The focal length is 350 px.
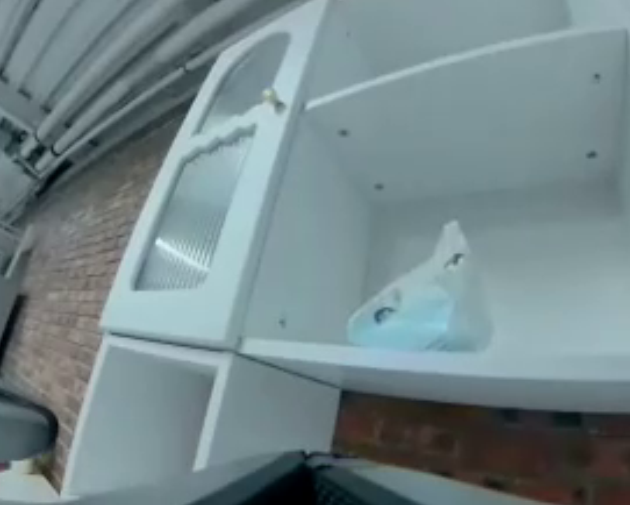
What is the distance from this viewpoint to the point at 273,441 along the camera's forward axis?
347 millimetres

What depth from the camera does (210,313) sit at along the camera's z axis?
0.337 meters

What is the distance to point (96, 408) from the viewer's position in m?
0.423

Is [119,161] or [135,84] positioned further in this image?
[119,161]

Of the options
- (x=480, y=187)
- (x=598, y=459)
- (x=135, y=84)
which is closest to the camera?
(x=598, y=459)

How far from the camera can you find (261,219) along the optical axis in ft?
1.213

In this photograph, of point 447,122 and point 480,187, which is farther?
point 480,187

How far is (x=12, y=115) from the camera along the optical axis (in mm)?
2148

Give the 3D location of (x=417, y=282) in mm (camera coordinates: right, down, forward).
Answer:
(86, 25, 288)

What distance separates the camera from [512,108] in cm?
37.6

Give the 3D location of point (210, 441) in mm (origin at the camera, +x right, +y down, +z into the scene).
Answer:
(-94, 168, 280)

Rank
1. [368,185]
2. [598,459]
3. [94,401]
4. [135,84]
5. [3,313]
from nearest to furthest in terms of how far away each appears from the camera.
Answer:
[598,459] < [94,401] < [368,185] < [135,84] < [3,313]

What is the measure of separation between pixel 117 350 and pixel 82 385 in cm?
79.8

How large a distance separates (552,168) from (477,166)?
4.19 inches

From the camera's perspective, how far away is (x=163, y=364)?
530 millimetres

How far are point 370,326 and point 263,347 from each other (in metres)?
0.098

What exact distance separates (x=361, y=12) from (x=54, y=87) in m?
2.627

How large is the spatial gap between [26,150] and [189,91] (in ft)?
5.481

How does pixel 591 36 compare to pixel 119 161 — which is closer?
pixel 591 36

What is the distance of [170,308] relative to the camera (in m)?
0.382

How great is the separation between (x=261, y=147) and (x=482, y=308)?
1.035 feet

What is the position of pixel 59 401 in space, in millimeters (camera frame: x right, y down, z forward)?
(-957, 541, 1059)

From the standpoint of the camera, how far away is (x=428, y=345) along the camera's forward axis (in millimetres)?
240
